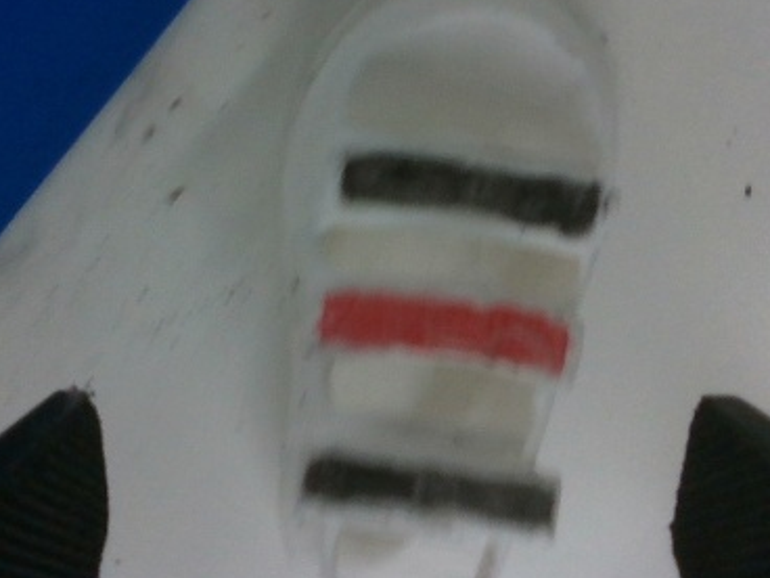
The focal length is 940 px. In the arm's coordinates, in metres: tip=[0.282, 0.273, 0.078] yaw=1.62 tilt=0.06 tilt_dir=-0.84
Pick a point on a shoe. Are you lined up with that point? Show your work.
Shoe: at (444, 300)
Where the gripper would land: (388, 352)
Offset right in the picture ≈ 0.008 m
Offset up in the picture ≈ 0.008 m
Picture right, in the arm's axes = (cos(yaw), sin(yaw)) = (cos(1.62), sin(1.62)) = (-0.049, 0.999)
Picture up, in the arm's axes = (-sin(yaw), cos(yaw)) = (-0.999, -0.049)
Move = offset right × picture right + offset up × picture up = 0.008 × (-0.049, 0.999) + 0.008 × (-0.999, -0.049) = (-0.008, 0.008) m
New position = tip + move = (0.282, 0.273) + (-0.008, 0.008) = (0.274, 0.281) m
Distance to move = √((-0.008)² + 0.008²) = 0.011 m
Lined up (within 0.02 m)? 0.011 < 0.02, so yes
